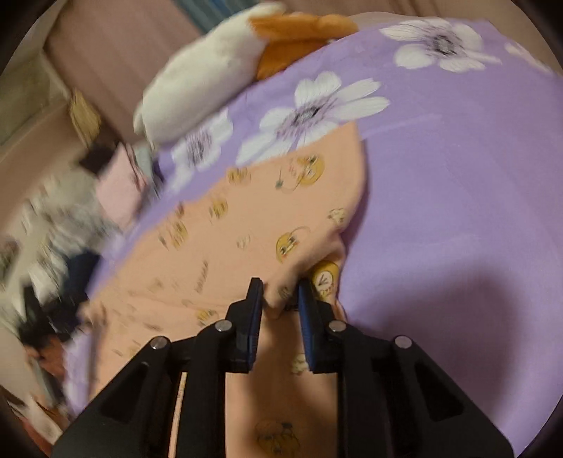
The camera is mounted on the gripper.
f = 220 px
1. From where this photo was taken, how far away is the spot at (345, 132)?
1: 74.7 cm
2: 27.0 cm
3: 44.9 cm
4: 16.2 cm
4
2. Need the closer of the spot at (170, 155) and the spot at (373, 156) to the camera.
1: the spot at (373, 156)
2: the spot at (170, 155)
1
3. What is the distance between the camera and the spot at (207, 63)?
1: 10.4 cm
2: 58.5 cm
3: 18.5 cm
4: 32.9 cm
4
4. Of the spot at (138, 79) and the spot at (344, 81), which one is farther from the camera?
1: the spot at (344, 81)
2: the spot at (138, 79)
2
5. How far does the spot at (328, 156) lie from the point of view of this shot?
1: 16.0 cm
2: 33.4 cm
1
